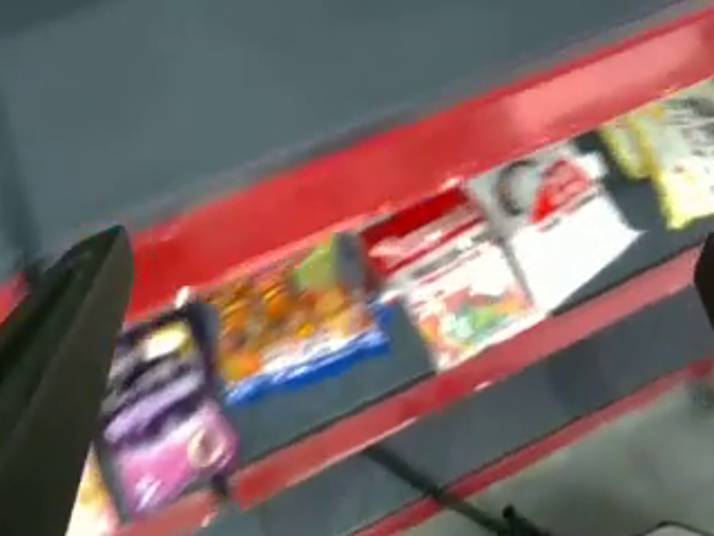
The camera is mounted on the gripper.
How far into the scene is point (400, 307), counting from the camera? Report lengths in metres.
0.731 metres.

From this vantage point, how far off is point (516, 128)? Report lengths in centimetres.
36.9 centimetres.

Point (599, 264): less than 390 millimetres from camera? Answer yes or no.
No.

